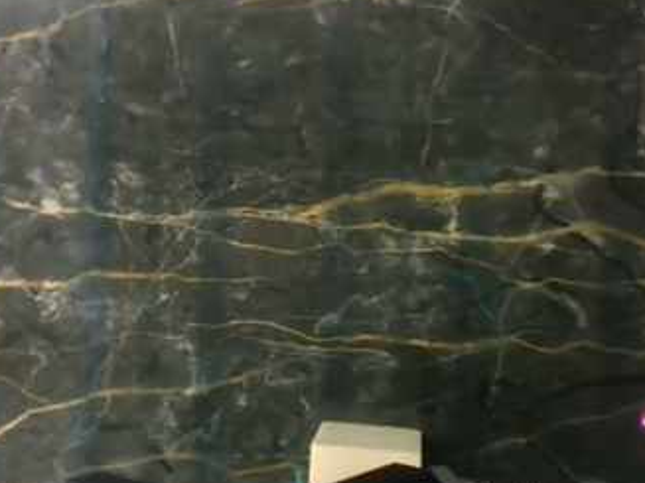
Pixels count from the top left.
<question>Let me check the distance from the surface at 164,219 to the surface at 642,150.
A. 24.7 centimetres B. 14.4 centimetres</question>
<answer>B.</answer>
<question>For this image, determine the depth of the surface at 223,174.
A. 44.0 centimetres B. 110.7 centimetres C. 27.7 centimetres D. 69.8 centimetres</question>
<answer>C.</answer>
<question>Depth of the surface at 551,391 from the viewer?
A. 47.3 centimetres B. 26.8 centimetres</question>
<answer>B.</answer>
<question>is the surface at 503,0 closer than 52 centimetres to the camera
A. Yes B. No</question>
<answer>A.</answer>
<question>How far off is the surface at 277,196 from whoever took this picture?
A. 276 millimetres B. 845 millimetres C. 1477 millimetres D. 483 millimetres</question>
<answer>A.</answer>
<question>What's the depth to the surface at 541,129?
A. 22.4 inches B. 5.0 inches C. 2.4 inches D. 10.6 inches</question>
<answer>D.</answer>
